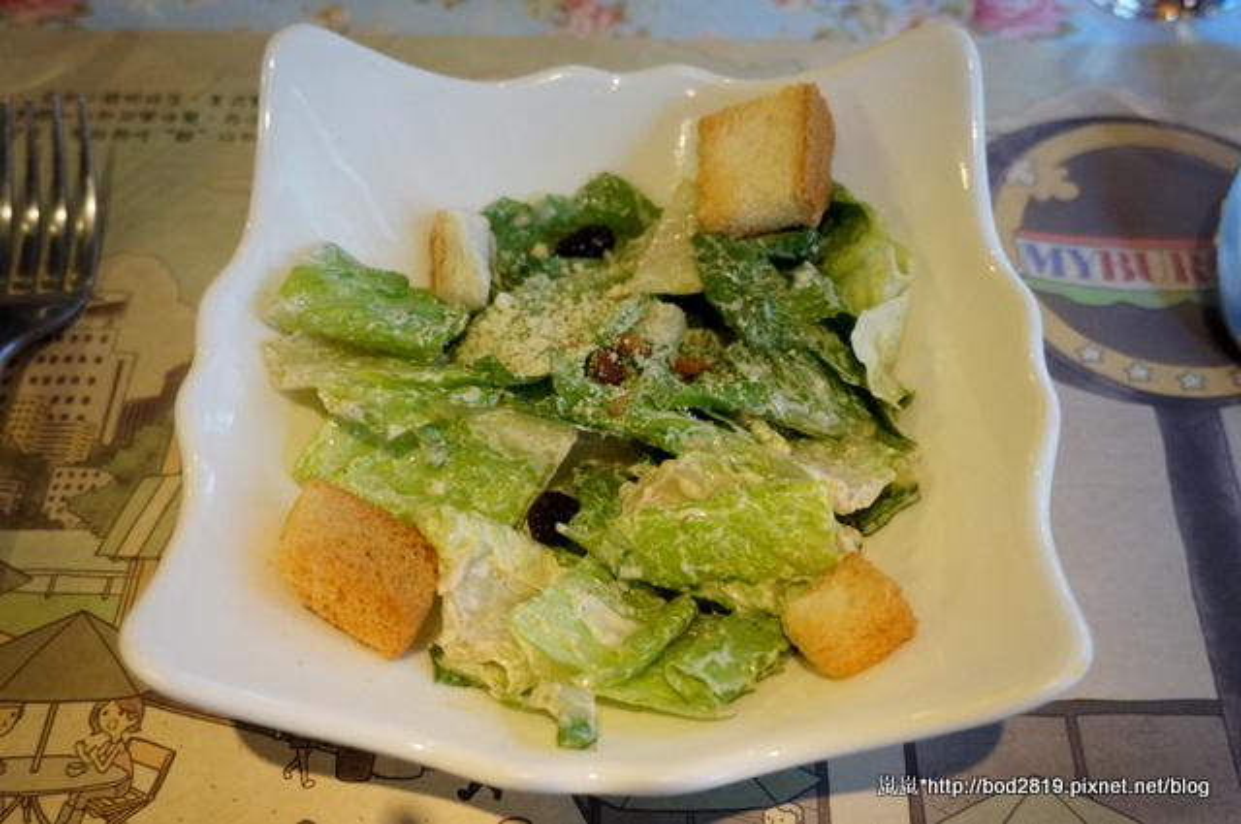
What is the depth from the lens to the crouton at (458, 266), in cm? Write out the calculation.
Edges: (465, 210), (458, 305)
Actual size across the line of sight ≈ 2.4 cm
Size in the image = √((465 - 458)² + (305 - 210)²) = 95 px
Focal length ≈ 1240 px
Depth = focal length · actual size / size in the image = 1240 · 2.4 / 95 = 31.3 cm
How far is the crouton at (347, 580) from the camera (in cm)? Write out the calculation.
Edges: (284, 523), (431, 610)
Actual size across the line of sight ≈ 3.7 cm
Size in the image = √((431 - 284)² + (610 - 523)²) = 171 px
Depth = focal length · actual size / size in the image = 1240 · 3.7 / 171 = 26.8 cm
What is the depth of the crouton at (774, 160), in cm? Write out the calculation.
Edges: (781, 88), (780, 231)
Actual size across the line of sight ≈ 3.7 cm
Size in the image = √((781 - 780)² + (231 - 88)²) = 143 px
Depth = focal length · actual size / size in the image = 1240 · 3.7 / 143 = 32.1 cm
